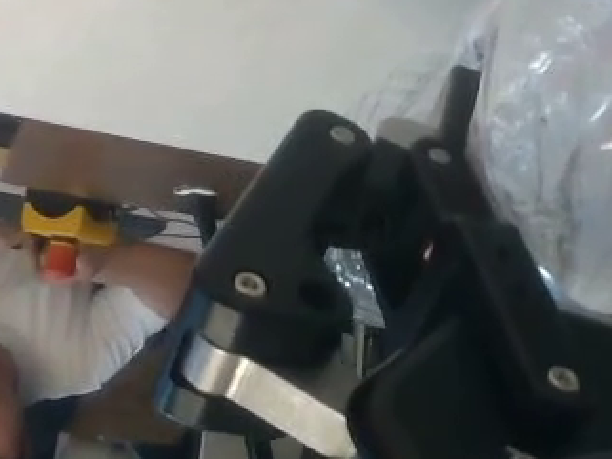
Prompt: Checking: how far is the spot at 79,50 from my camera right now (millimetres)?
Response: The spot at 79,50 sits 507 millimetres from the camera.

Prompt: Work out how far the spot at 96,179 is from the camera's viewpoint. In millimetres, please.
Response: Relative to the camera, the spot at 96,179 sits at a depth of 1128 millimetres.

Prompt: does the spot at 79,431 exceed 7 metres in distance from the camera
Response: No.

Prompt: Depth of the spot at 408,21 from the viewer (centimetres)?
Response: The spot at 408,21 has a depth from the camera of 40.3 centimetres.

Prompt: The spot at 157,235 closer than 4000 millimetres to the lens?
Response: Yes.

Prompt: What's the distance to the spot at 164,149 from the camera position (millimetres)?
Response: Looking through the camera, the spot at 164,149 is about 919 millimetres away.

